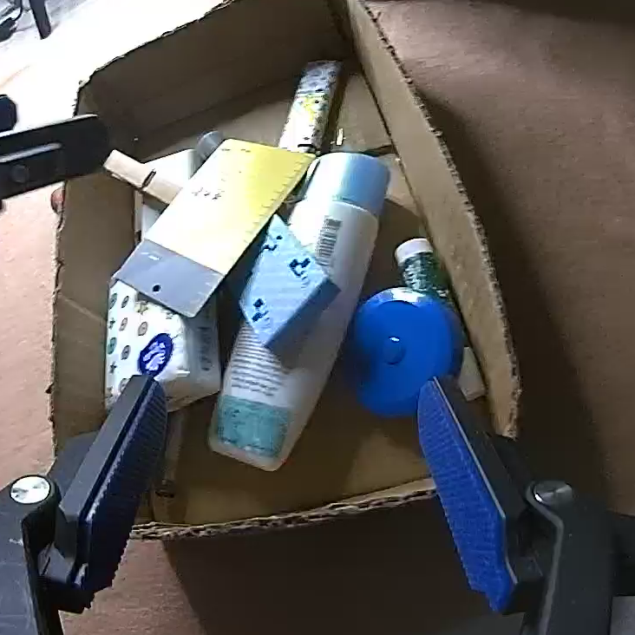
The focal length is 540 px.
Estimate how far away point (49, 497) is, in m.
0.069
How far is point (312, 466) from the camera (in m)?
0.208
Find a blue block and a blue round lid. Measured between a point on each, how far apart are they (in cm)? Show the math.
Blue block: at (287, 293), depth ≈ 20.2 cm
Blue round lid: at (402, 350), depth ≈ 19.2 cm
Gap in the image plane ≈ 4.7 cm
Depth gap = 20.2 - 19.2 = 1.0 cm
Total distance = √(gap in the image plane² + depth gap²) = √(4.7² + 1.0²) = 4.8 cm
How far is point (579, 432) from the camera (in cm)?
18.3
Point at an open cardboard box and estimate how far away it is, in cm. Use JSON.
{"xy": [448, 202], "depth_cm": 19.5}
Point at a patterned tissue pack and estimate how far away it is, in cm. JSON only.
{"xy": [157, 346], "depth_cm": 20.8}
